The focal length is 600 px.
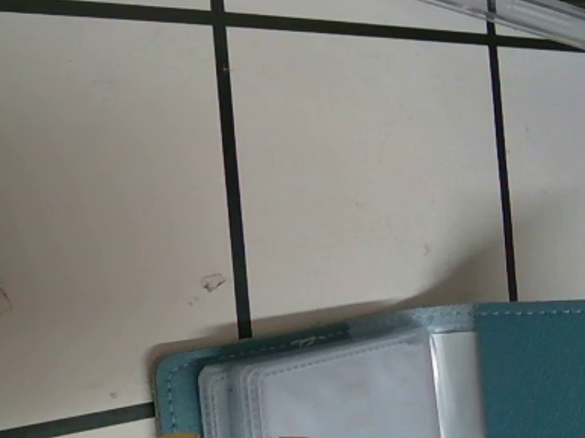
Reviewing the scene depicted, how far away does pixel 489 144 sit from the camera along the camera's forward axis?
207 mm

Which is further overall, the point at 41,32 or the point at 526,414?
the point at 526,414

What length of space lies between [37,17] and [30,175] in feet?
0.124

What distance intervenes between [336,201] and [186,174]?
46mm

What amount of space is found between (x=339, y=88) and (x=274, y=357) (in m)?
0.080

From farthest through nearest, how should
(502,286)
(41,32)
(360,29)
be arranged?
(502,286), (360,29), (41,32)

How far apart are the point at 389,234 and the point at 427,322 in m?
0.029

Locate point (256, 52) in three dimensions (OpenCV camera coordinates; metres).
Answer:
(-0.010, -0.046, 0.166)

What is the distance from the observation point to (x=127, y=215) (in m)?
0.145

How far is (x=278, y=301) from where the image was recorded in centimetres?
16.5

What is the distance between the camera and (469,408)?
18.2cm

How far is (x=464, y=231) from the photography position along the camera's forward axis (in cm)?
20.0

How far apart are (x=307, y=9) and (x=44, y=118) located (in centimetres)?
8.2

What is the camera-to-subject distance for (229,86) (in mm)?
162

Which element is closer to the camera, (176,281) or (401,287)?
(176,281)

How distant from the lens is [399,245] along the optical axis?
18.6 cm

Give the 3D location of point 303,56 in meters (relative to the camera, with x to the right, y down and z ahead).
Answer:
(0.003, -0.046, 0.174)

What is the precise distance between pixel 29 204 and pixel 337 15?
0.341 ft

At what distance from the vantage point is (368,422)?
0.518 feet

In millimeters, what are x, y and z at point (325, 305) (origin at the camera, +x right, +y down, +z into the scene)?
(9, 25, 172)

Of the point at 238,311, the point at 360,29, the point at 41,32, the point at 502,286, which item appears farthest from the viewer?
the point at 502,286

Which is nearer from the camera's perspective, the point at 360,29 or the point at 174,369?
the point at 174,369

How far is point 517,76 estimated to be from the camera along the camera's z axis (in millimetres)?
216
